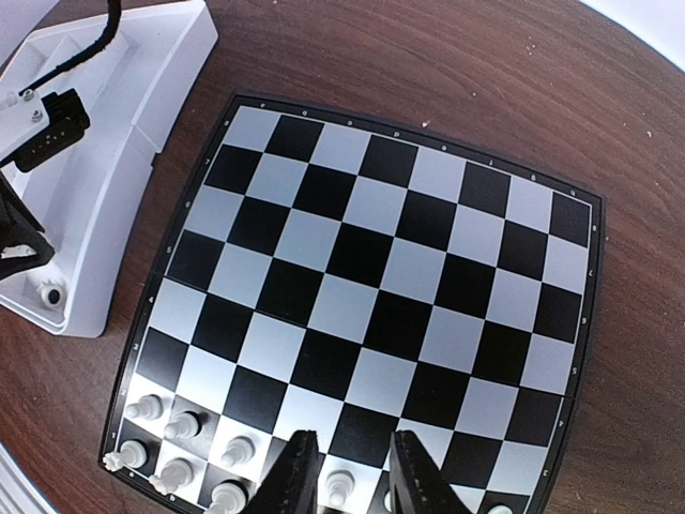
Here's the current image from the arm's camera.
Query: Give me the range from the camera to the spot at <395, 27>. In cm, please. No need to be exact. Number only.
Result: 27
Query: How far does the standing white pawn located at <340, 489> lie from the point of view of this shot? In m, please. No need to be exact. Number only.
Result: 0.17
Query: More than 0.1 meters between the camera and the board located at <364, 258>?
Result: yes
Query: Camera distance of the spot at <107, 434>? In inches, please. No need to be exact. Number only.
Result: 7
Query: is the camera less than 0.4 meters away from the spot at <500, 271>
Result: yes
